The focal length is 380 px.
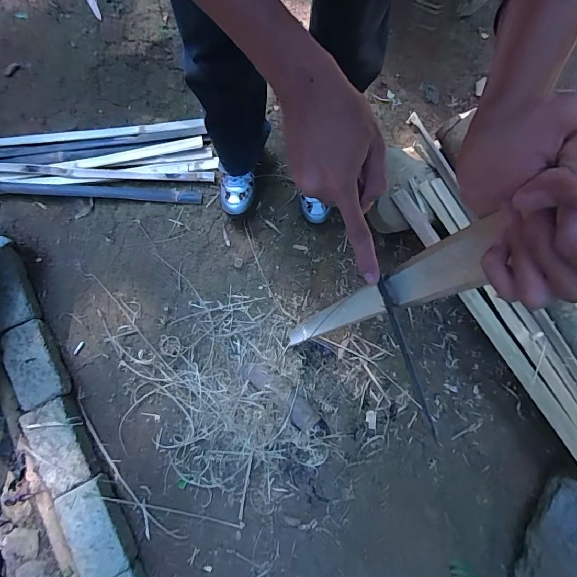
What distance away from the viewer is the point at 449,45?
45.41 inches

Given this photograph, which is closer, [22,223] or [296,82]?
[296,82]

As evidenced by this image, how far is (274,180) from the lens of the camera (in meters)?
1.064

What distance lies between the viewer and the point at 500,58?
0.211 m

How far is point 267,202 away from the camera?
1.065m

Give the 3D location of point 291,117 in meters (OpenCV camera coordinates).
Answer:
(0.002, -0.137, 0.295)

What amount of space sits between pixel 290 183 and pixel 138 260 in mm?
480

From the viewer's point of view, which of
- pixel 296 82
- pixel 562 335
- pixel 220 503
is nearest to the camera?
pixel 296 82

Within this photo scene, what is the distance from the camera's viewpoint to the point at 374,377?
1023mm

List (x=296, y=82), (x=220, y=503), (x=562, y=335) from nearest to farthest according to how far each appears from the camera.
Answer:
(x=296, y=82)
(x=562, y=335)
(x=220, y=503)

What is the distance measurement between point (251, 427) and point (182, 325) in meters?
0.319

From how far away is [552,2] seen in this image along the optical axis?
0.635 ft

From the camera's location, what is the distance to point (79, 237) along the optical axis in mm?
1036

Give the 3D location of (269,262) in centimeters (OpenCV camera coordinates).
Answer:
(-5.5, -7.5, 105.2)

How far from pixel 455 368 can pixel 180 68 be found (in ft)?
3.914

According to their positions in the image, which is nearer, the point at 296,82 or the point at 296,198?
the point at 296,82

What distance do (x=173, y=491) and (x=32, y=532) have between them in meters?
0.319

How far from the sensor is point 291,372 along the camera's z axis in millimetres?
995

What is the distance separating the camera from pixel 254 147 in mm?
960

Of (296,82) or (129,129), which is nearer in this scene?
(296,82)

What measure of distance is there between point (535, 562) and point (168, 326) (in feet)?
3.248

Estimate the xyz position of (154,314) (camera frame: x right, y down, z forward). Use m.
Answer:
(-0.366, 0.068, 1.014)

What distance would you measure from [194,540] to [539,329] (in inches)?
37.30
